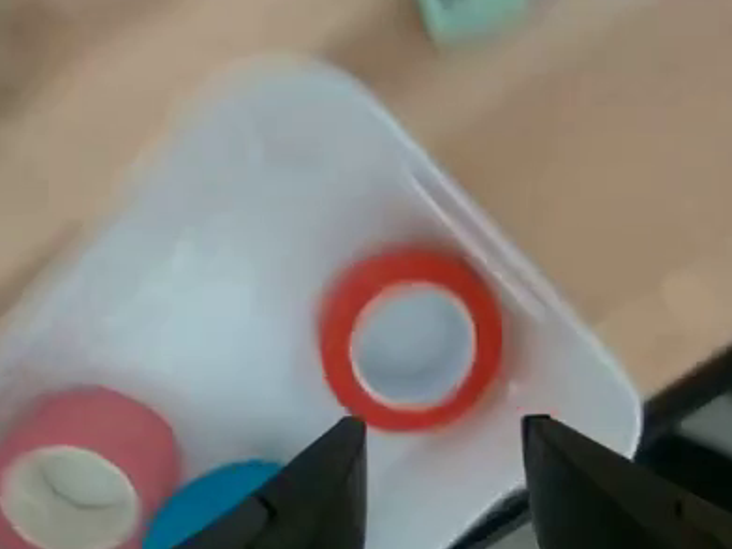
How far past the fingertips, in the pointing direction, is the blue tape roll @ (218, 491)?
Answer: ~0.084 m
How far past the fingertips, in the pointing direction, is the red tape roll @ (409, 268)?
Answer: ~0.113 m
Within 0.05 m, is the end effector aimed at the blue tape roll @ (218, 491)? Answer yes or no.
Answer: no
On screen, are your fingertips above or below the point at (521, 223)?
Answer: below
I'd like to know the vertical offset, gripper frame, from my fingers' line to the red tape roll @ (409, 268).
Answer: up 0.003 m
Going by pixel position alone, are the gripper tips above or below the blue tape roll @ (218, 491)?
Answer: above
